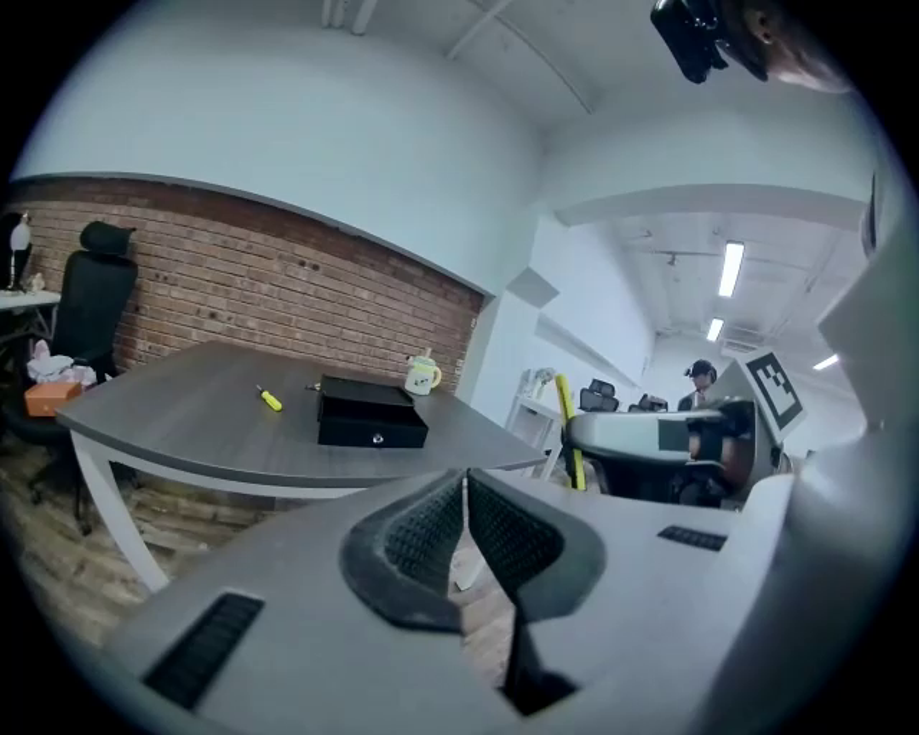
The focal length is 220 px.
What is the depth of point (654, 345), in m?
4.65
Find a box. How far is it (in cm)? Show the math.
Pixel: (369, 414)
Endpoints: (319, 409), (418, 415)
Span in pixels = √((418 - 319)² + (415 - 409)²) = 99 px
Real span ≈ 24.7 cm
Distance = focal length · real span / span in pixels = 220 · 24.7 / 99 = 54.9 cm
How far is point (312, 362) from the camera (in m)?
0.88
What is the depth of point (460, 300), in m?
1.41
